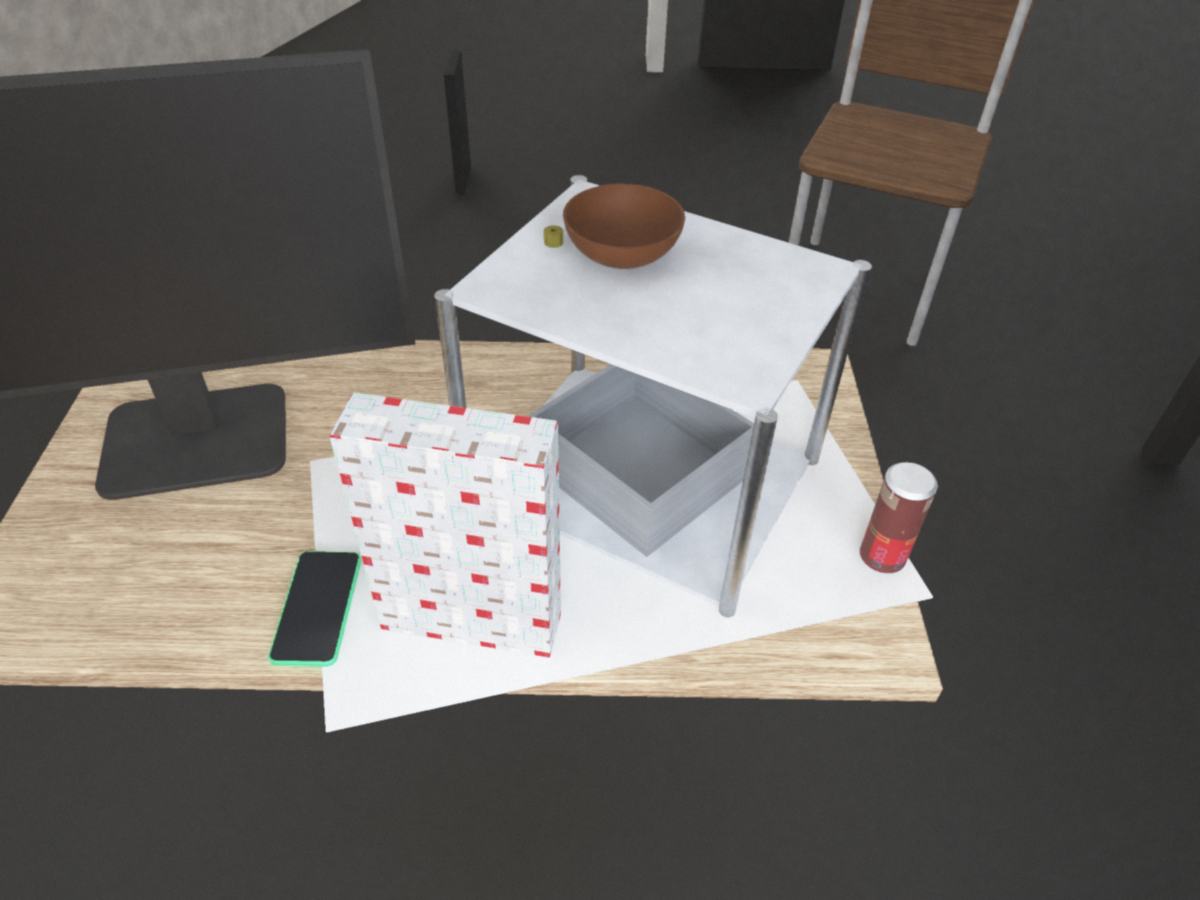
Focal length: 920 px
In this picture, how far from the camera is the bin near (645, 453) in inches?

45.3 inches

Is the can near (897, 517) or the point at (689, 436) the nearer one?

the can near (897, 517)

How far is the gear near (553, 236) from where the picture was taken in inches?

37.8 inches

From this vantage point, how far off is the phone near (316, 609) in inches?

38.6 inches

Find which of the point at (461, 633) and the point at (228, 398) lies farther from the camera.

the point at (228, 398)

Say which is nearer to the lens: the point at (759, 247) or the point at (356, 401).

the point at (356, 401)

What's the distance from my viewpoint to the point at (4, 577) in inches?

39.9 inches

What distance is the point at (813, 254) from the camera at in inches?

38.2 inches

